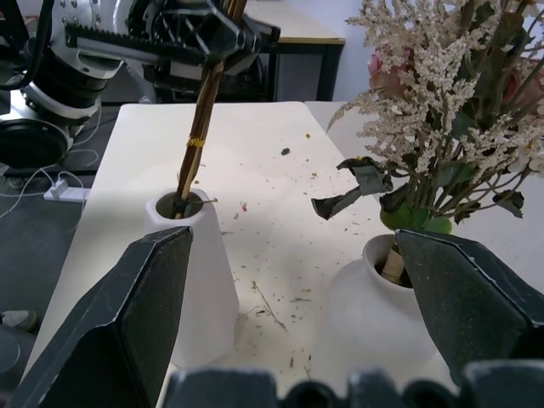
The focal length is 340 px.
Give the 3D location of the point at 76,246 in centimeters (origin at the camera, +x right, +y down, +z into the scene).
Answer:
(-22.1, 4.9, 38.3)

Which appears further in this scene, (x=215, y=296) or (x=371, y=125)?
(x=215, y=296)

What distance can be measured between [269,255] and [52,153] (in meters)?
0.246

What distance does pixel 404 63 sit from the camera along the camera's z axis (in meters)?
0.150

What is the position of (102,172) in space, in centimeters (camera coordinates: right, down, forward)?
(-25.3, -4.7, 50.9)

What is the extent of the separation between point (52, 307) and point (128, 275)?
31.6cm

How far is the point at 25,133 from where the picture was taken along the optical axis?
29.3 centimetres

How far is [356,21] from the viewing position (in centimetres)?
15.2

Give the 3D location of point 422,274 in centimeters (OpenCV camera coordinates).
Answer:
(4.1, 1.9, 8.9)

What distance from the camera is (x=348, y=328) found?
208 mm

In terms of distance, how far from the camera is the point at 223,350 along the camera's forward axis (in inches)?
10.98

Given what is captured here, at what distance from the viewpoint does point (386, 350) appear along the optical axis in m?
0.200

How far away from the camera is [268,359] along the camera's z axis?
0.291m

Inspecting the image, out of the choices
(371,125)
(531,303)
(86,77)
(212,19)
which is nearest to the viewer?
(531,303)

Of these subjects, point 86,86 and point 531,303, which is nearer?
point 531,303

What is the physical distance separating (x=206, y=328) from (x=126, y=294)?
0.680ft

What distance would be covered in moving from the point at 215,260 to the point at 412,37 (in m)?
0.174

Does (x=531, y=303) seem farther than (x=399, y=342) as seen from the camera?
No

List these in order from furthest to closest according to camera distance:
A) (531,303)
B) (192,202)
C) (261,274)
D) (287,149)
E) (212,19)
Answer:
(287,149) > (261,274) > (192,202) > (212,19) > (531,303)

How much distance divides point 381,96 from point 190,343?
8.55 inches

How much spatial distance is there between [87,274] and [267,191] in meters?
0.254

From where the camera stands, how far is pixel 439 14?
0.139 m

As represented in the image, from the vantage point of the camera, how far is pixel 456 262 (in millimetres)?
75
